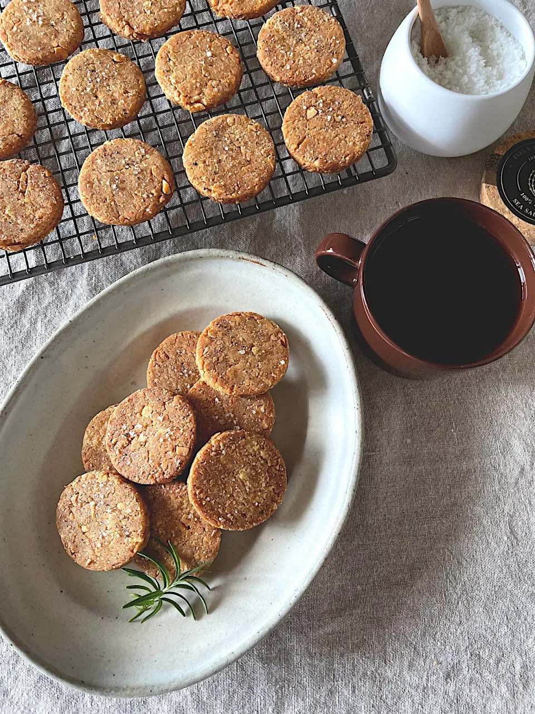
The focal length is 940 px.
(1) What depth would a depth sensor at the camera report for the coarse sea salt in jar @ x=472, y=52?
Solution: ~517mm
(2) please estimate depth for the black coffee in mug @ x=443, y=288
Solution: ~499mm
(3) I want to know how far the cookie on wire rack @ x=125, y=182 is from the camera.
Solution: ~521mm
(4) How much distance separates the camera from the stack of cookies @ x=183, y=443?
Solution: ~501mm
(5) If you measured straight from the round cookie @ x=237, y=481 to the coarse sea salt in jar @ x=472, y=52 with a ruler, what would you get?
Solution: ~268mm
